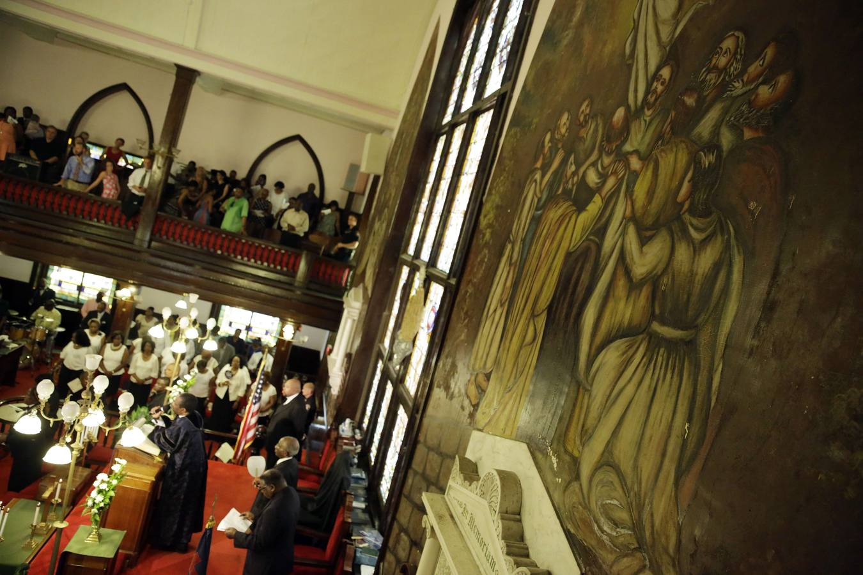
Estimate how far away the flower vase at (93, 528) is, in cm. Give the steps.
Edges: (97, 514), (92, 542)
Actual size: about 26.9 cm
Size in pixels = sqrt((97 - 92)^2 + (542 - 514)^2) = 28 px
Focal length: about 620 px
Depth = focal length * actual size / size in pixels = 620 * 26.9 / 28 = 595.6 cm
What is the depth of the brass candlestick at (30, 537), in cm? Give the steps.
Edges: (34, 524), (25, 548)
Actual size: about 22.8 cm
Size in pixels = sqrt((34 - 25)^2 + (548 - 524)^2) = 26 px
Depth = focal length * actual size / size in pixels = 620 * 22.8 / 26 = 543.7 cm
